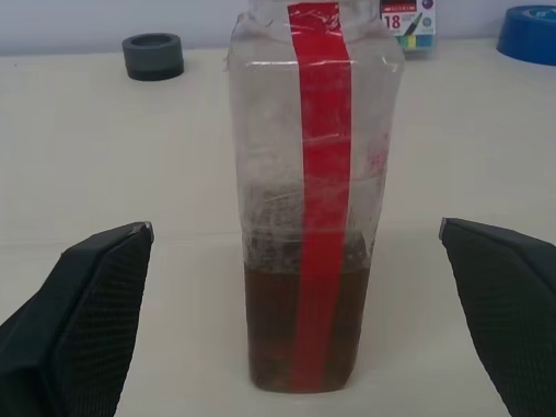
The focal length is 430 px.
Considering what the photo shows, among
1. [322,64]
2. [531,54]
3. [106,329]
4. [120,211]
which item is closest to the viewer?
[106,329]

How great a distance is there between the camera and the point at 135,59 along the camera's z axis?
1.415 ft

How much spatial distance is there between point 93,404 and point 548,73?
552 millimetres

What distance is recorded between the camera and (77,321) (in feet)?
0.207

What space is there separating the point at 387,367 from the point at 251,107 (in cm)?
12.5

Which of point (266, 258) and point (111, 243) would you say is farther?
point (266, 258)

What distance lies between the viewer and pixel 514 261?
0.249 feet

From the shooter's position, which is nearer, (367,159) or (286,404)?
(367,159)

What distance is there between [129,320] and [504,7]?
63.5 centimetres

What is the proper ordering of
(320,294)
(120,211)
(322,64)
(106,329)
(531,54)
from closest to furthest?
1. (106,329)
2. (322,64)
3. (320,294)
4. (120,211)
5. (531,54)

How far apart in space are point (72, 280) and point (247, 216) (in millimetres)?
66

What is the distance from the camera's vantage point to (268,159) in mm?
116

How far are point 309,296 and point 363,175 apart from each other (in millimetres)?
46

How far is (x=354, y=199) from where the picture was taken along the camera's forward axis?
4.84 inches

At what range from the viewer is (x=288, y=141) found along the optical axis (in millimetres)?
112

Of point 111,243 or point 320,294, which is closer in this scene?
point 111,243

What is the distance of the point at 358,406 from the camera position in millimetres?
165

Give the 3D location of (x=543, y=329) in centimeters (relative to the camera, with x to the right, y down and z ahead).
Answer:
(4.2, 1.9, 6.9)

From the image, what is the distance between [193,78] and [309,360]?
367 millimetres

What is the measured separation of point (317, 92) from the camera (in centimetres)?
10.5

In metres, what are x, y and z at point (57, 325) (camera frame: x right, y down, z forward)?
(-0.032, 0.017, 0.060)

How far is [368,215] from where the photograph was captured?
0.128 meters

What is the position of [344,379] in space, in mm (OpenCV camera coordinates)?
(26, 67, 169)
